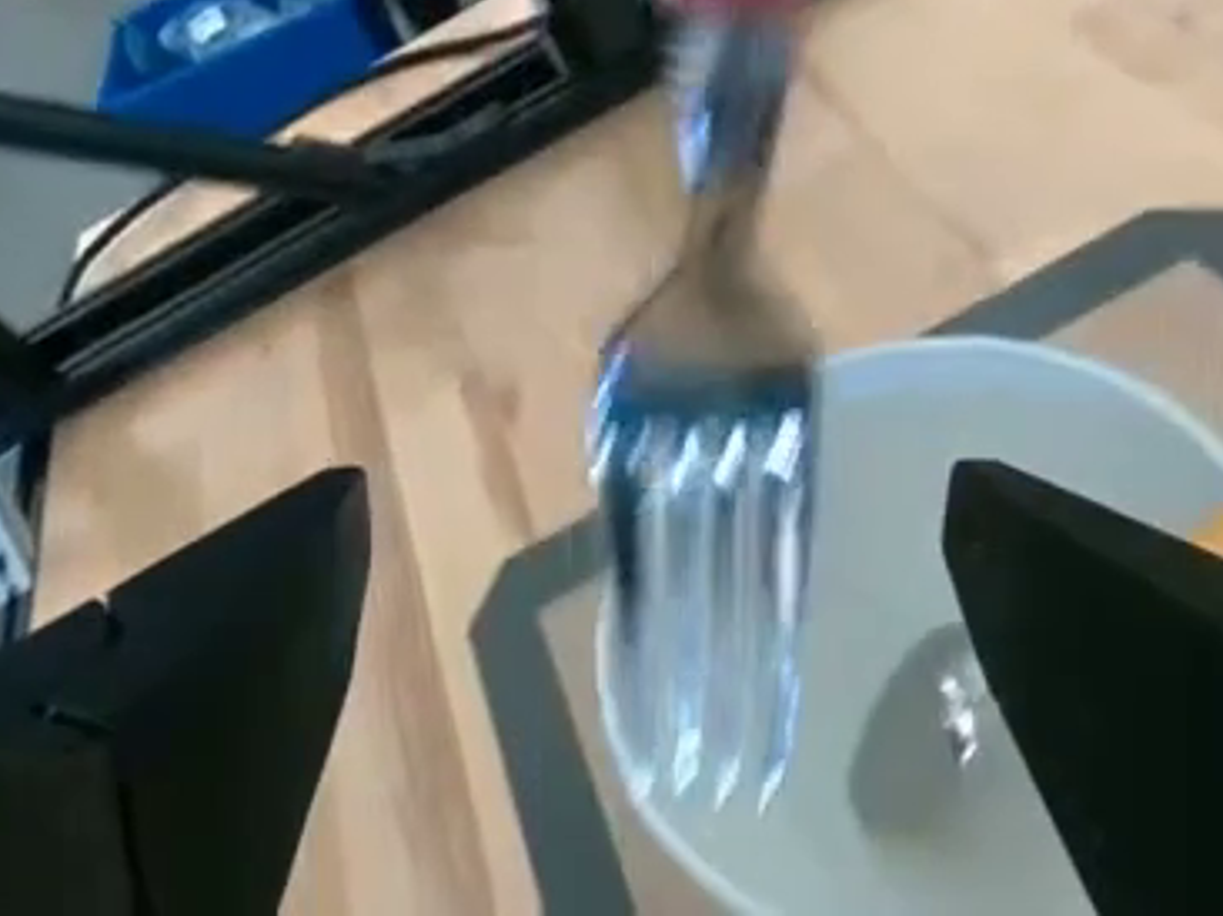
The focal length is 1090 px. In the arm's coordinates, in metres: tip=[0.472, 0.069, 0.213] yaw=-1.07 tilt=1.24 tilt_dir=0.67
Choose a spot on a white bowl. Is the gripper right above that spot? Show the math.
White bowl: pixel (933, 402)
Spot straight below the gripper: below the picture
Offset right in the picture ~ 0.027 m
Offset up in the picture ~ 0.129 m
Picture right, in the arm's axes = (cos(yaw), sin(yaw)) = (cos(-1.07), sin(-1.07)) = (0.480, -0.877)
Picture up, in the arm's axes = (-sin(yaw), cos(yaw)) = (0.877, 0.480)
Move = offset right * picture right + offset up * picture up = 0.027 * (0.480, -0.877) + 0.129 * (0.877, 0.480) = (0.126, 0.038) m
Target = tip + move = (0.472, 0.069) + (0.126, 0.038) = (0.598, 0.107) m
Length of the move = sqrt(0.126**2 + 0.038**2) = 0.132 m
Lined up (within 0.02 m)? 0.132 >= 0.02, so no
